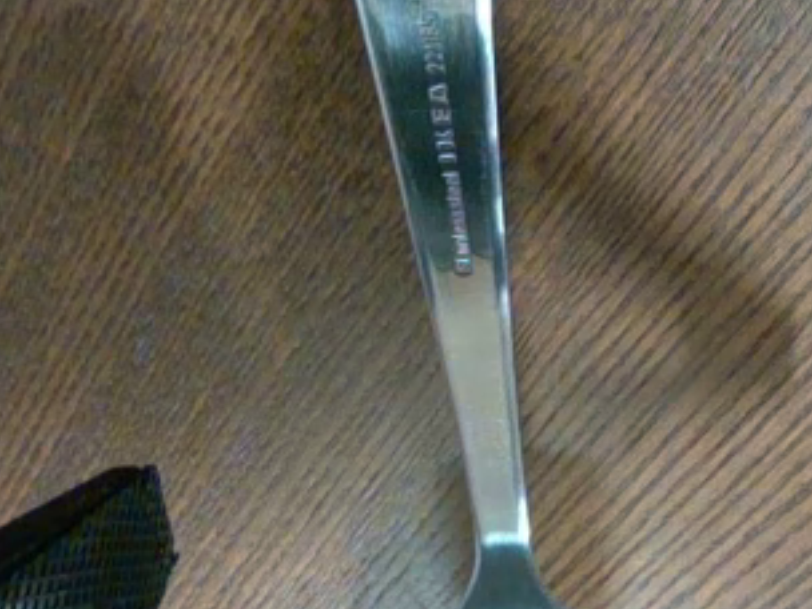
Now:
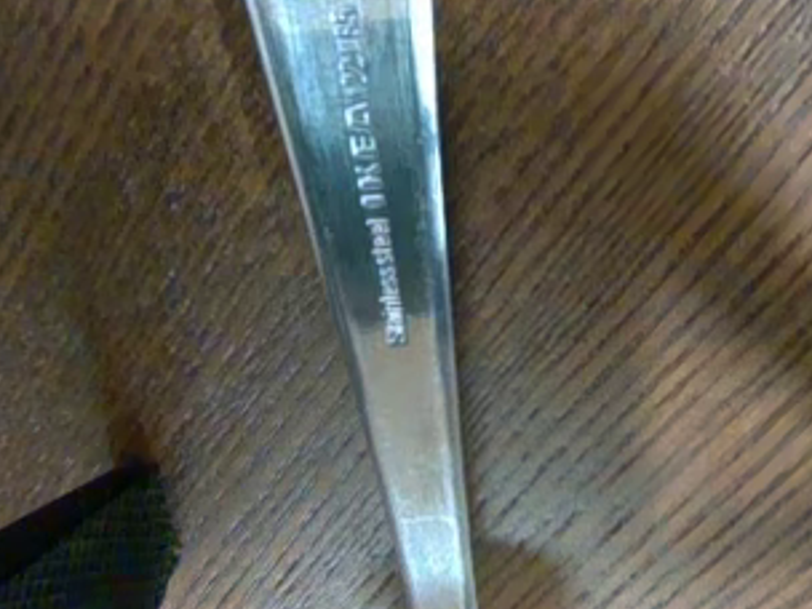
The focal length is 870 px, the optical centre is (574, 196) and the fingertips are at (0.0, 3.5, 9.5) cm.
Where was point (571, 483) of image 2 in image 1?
[599, 398]
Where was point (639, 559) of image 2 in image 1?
[657, 465]
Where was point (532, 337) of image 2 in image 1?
[566, 274]
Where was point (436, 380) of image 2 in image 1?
[494, 306]
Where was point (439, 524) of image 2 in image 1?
[494, 434]
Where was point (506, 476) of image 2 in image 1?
[546, 393]
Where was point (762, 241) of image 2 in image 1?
[745, 189]
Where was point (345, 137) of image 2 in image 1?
[427, 110]
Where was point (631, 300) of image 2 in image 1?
[643, 241]
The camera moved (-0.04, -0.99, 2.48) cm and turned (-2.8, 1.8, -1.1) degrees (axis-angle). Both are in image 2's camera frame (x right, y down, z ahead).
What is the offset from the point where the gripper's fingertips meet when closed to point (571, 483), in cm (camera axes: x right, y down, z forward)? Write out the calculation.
Match in image 1: (599, 398)
Lens distortion: small
With the camera's turn undone = (599, 398) rotated by (2.8, -1.8, 1.1) degrees = (568, 354)
Disparity in y = 354 - 483 = -129 px
Pixels from centre = 354 - 196 = 158 px
Depth = (focal length * move down - pixels from centre * move ahead) / disparity = (870 * (-0.99) - 158 * 2.48) / (-129) = (-861.3 - 391.84) / (-129) = -1253.14 / (-129) = 9.7 cm
Right of the camera = (x - centre x) * depth / focal length = (571 - 574) * 9.7 / 870 = 0.0 cm
Down from the camera = (y - centre y) * depth / focal length = (483 - 196) * 9.7 / 870 = 3.2 cm
Offset = (right, down, depth) - fingertips = (0.0, 3.2, 9.7) - (0.0, 3.5, 9.5) = (0.0, -0.3, 0.2) cm
Would closing now pinch that exact spot? yes
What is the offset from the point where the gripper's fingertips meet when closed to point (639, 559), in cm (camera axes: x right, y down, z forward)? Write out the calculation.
Match in image 1: (657, 465)
Lens distortion: small
With the camera's turn undone = (657, 465) rotated by (2.8, -1.8, 1.1) degrees = (624, 420)
Disparity in y = 420 - 559 = -139 px
Pixels from centre = 420 - 196 = 224 px
Depth = (focal length * move down - pixels from centre * move ahead) / disparity = (870 * (-0.99) - 224 * 2.48) / (-139) = (-861.3 - 555.52) / (-139) = -1416.82 / (-139) = 10.2 cm
Right of the camera = (x - centre x) * depth / focal length = (639 - 574) * 10.2 / 870 = 0.8 cm
Down from the camera = (y - centre y) * depth / focal length = (559 - 196) * 10.2 / 870 = 4.3 cm
Offset = (right, down, depth) - fingertips = (0.8, 4.3, 10.2) - (0.0, 3.5, 9.5) = (0.8, 0.8, 0.7) cm
Would closing now pinch that exact spot? maybe
